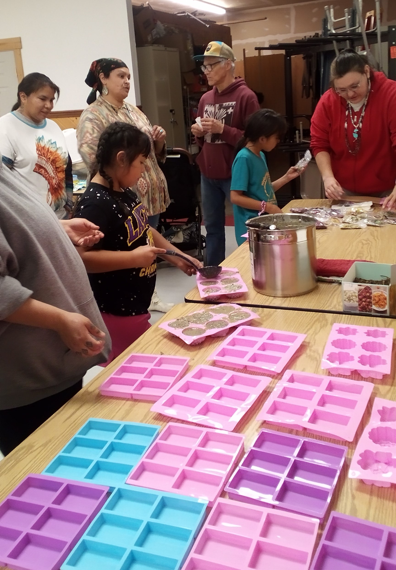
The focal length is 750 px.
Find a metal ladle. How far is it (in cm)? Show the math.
Pixel: (202, 270)
Endpoints: (165, 251), (218, 275)
Span in pixels = sqrt((218 - 165)**2 + (275 - 251)**2) = 58 px
Physical span ~ 19.1 cm
Depth = focal length * physical span / span in pixels = 750 * 19.1 / 58 = 247.0 cm
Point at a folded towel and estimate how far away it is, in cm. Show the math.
Pixel: (334, 267)
Endpoints: (316, 269), (366, 261)
Span in pixels = sqrt((366 - 316)**2 + (269 - 261)**2) = 51 px
Physical span ~ 16.6 cm
Depth = focal length * physical span / span in pixels = 750 * 16.6 / 51 = 244.1 cm
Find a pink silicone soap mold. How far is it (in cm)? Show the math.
Pixel: (211, 397)
Endpoints: (152, 406), (267, 385)
Span in pixels = sqrt((267 - 152)**2 + (406 - 385)**2) = 117 px
Physical span ~ 28.9 cm
Depth = focal length * physical span / span in pixels = 750 * 28.9 / 117 = 185.3 cm
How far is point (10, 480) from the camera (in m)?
1.684
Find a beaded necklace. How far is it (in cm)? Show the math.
Pixel: (355, 125)
Endpoints: (350, 153), (369, 80)
Span in pixels = sqrt((369 - 350)**2 + (153 - 80)**2) = 75 px
Physical span ~ 32.3 cm
Depth = focal length * physical span / span in pixels = 750 * 32.3 / 75 = 323.0 cm
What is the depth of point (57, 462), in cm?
170.7
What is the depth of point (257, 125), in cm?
319.7
